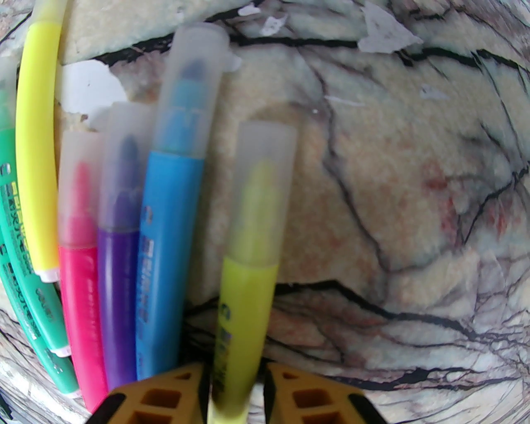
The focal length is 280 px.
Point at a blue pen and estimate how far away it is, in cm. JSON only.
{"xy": [199, 49], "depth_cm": 6.4}
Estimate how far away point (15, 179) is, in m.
0.08
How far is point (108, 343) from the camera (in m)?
0.08
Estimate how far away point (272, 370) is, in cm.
7.5
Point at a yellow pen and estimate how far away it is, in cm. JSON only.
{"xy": [267, 145], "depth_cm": 7.1}
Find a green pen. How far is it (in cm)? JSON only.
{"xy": [41, 298], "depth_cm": 8.4}
